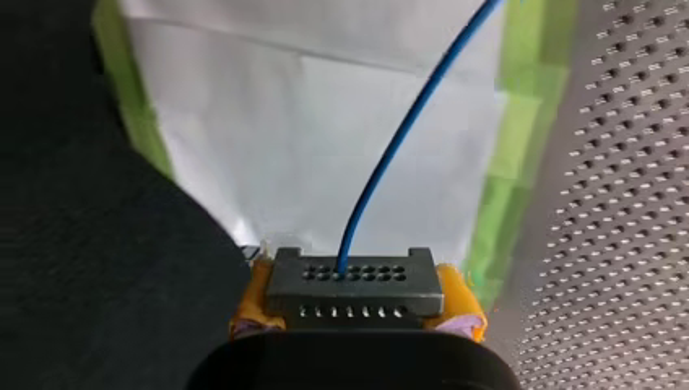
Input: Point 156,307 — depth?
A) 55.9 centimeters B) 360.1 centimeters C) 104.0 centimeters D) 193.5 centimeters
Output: A
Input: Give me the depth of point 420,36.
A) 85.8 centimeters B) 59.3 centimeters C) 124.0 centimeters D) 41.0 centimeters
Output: D
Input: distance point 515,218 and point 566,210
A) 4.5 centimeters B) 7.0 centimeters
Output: A
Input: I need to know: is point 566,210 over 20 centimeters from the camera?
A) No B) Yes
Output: B
